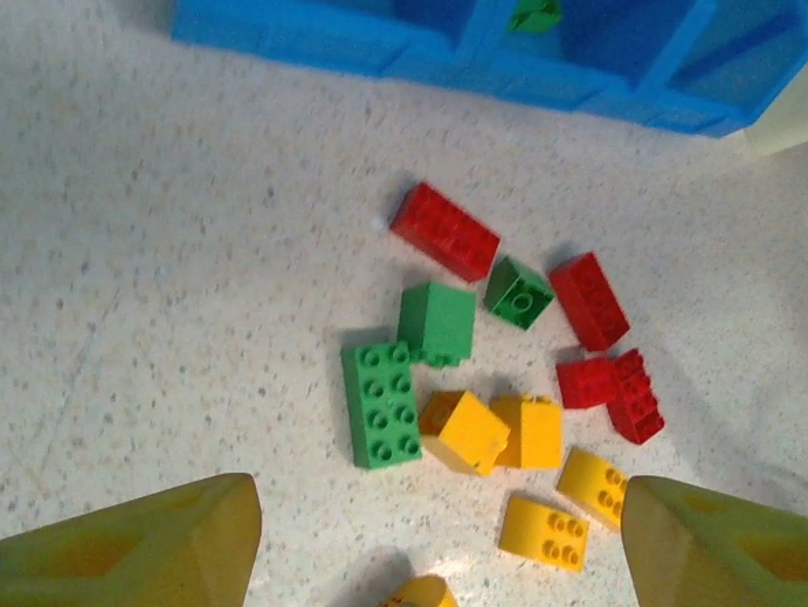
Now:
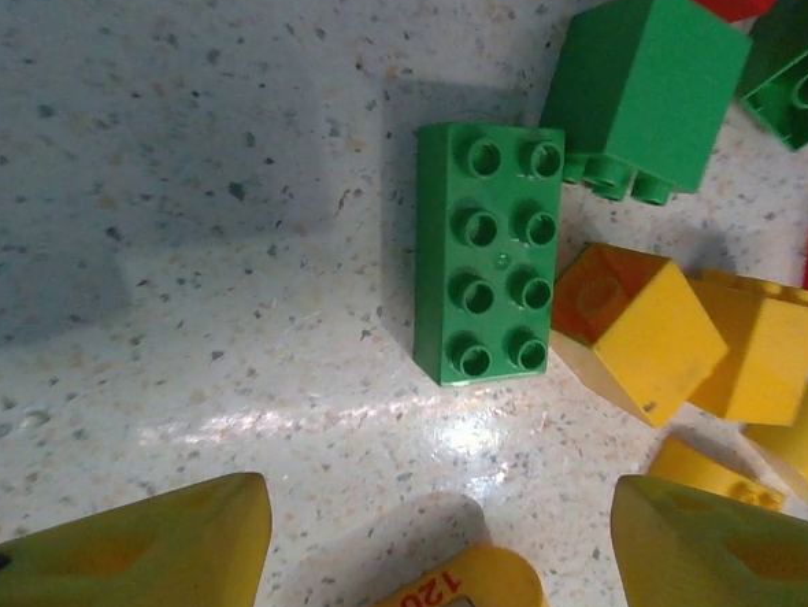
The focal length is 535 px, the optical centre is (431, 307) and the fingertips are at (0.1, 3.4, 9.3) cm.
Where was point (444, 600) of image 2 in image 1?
out of view
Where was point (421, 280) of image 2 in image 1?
[352, 421]
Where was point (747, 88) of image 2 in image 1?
[491, 306]
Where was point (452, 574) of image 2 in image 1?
[396, 596]
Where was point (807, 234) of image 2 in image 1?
[554, 369]
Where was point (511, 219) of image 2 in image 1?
[390, 383]
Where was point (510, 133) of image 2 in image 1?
[382, 346]
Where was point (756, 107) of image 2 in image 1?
[498, 314]
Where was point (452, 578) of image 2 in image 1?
[397, 598]
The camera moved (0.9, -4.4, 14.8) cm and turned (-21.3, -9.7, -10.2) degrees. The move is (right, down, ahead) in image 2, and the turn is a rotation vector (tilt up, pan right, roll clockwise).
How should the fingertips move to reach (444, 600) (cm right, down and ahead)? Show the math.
Same point in image 1: out of view, so can't triangulate
Depth by eye: about 15.8 cm
Right of the camera = (x - centre x) * depth / focal length = (444 - 431) * 15.8 / 535 = 0.4 cm
Down from the camera = (y - centre y) * depth / focal length = (600 - 307) * 15.8 / 535 = 8.7 cm
From the fingertips = (right, down, depth) - fingertips = (0.4, 8.7, 15.8) - (0.1, 3.4, 9.3) = (0.3, 5.3, 6.5) cm
Between the fingers? no
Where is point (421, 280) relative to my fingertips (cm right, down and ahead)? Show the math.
Same point in image 1: (352, 421)
Lens distortion: small
Without the rotation = (352, 421) rotated by (21.3, 9.7, 10.2) degrees = (443, 213)
Disparity in y = 213 - 280 = -67 px
Pixels from centre = 213 - 307 = -94 px
Depth = (focal length * move down - pixels from centre * move ahead) / disparity = (535 * (-4.4) - (-94) * 14.8) / (-67) = (-2354 - (-1391.2)) / (-67) = -962.8 / (-67) = 14.4 cm
Right of the camera = (x - centre x) * depth / focal length = (421 - 431) * 14.4 / 535 = -0.3 cm
Down from the camera = (y - centre y) * depth / focal length = (280 - 307) * 14.4 / 535 = -0.7 cm
From the fingertips = (right, down, depth) - fingertips = (-0.3, -0.7, 14.4) - (0.1, 3.4, 9.3) = (-0.4, -4.1, 5.1) cm
Between the fingers? no
